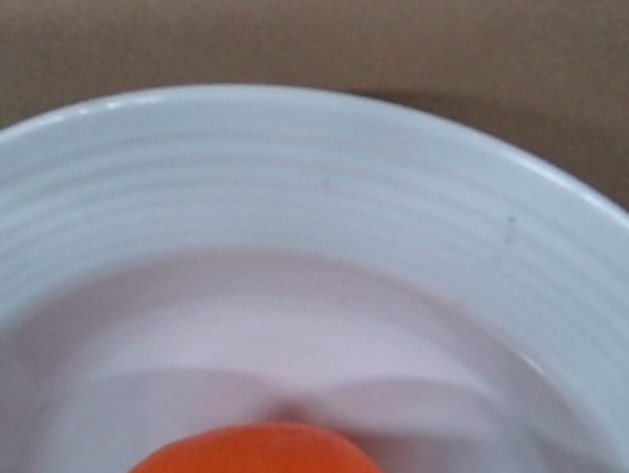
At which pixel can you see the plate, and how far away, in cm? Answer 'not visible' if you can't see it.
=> <321, 246>, 13.7 cm
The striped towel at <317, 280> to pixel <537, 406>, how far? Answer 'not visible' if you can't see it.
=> not visible
